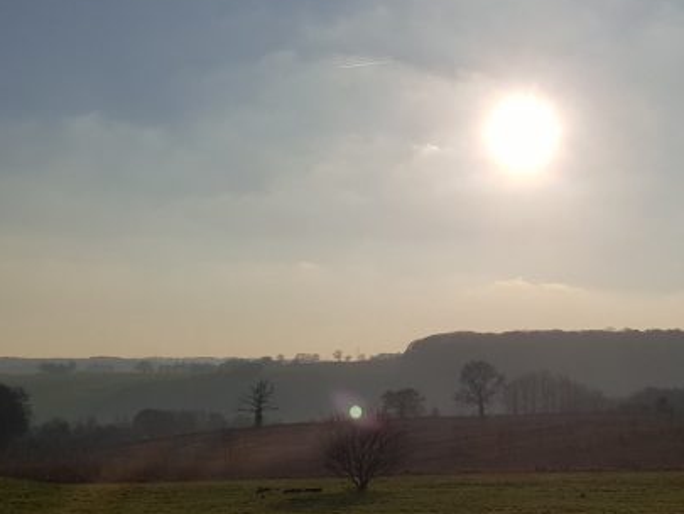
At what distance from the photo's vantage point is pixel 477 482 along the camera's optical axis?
63.0 meters

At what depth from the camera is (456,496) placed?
175 ft

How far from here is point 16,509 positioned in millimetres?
52039

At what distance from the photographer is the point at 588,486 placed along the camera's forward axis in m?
56.3

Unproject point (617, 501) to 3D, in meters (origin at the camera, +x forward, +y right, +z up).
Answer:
(46.53, 14.06, -12.48)

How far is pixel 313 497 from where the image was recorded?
55825 millimetres

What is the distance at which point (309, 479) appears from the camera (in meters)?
78.1

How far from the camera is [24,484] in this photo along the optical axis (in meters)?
65.2

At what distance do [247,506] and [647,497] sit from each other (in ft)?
69.9

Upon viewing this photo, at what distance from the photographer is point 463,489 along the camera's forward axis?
57850 millimetres

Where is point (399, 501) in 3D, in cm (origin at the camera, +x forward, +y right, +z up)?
(5211, 334, -1357)

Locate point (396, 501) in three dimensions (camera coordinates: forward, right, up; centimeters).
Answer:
(5219, 316, -1359)

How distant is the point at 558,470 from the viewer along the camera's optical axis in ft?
241

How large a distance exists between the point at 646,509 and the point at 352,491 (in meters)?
22.1
